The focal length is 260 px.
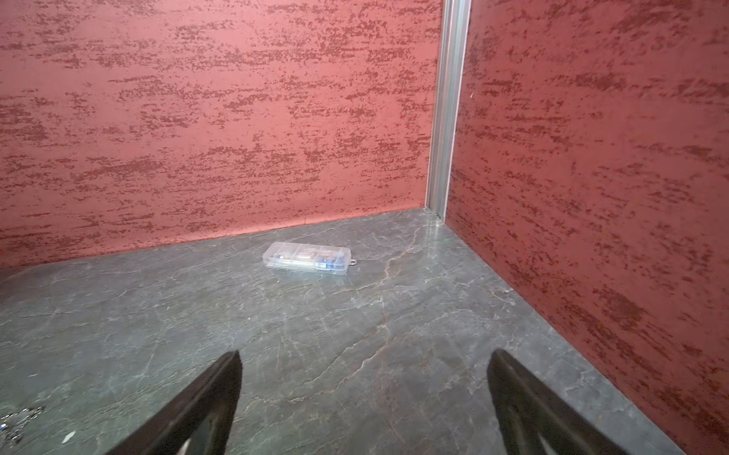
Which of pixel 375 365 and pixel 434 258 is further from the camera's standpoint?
pixel 434 258

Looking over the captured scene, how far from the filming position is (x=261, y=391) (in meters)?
0.228

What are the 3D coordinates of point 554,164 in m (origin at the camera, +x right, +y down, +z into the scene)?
(0.228, -0.063, 0.298)

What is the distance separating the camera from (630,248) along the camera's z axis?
236 millimetres

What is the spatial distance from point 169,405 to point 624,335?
1.190 feet

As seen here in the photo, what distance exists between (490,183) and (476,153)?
57mm

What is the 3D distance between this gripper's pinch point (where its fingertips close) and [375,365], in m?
0.169

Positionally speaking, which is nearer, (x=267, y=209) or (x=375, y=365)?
(x=375, y=365)

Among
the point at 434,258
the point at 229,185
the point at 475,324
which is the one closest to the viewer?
the point at 475,324

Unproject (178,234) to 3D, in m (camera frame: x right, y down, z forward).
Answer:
(-0.331, 0.021, 0.467)

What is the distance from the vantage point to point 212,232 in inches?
18.87

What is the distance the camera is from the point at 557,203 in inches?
11.79

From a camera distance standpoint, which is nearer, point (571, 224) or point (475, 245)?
point (571, 224)

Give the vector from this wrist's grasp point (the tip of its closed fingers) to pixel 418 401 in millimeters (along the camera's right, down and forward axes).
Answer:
(49, 91, 122)

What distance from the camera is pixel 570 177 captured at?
282 millimetres

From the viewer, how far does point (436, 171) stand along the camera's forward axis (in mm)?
519

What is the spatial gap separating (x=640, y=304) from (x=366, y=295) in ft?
0.870

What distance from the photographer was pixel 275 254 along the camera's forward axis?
376 millimetres

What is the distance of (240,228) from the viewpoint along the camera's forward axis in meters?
0.489

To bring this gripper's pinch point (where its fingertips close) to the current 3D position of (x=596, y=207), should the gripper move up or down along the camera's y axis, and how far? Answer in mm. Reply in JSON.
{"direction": "up", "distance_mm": 64}

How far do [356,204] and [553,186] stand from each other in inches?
12.78

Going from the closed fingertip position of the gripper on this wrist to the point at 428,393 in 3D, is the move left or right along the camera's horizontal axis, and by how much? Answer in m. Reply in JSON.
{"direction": "right", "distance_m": 0.059}

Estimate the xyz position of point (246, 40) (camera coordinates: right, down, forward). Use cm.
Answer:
(-16.3, -24.5, 36.9)

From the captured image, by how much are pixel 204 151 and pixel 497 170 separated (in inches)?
18.29

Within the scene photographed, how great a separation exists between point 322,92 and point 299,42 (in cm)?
7.2

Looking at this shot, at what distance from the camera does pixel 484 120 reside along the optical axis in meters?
0.402

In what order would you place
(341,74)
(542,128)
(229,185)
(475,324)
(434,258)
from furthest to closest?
(229,185) → (341,74) → (434,258) → (542,128) → (475,324)
